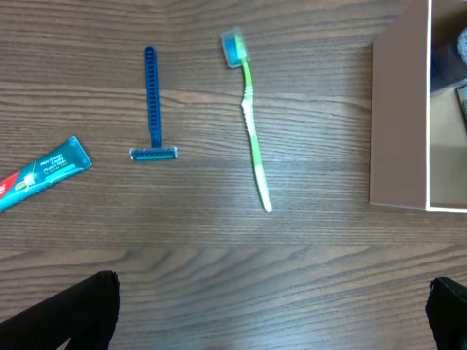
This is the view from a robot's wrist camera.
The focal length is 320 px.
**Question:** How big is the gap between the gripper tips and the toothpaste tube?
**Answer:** 11.1 in

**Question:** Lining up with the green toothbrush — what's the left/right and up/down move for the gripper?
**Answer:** 1.6 in to the left and 1.9 in up

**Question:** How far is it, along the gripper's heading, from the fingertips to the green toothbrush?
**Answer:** 10.8 in

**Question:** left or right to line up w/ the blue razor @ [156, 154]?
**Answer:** Left

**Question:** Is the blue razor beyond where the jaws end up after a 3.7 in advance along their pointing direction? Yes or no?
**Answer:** Yes

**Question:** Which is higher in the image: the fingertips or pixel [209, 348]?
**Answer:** The fingertips

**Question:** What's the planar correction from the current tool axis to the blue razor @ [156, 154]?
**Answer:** 4.5 in to the left and 1.7 in down

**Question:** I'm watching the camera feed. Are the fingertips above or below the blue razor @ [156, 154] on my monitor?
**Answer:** Below

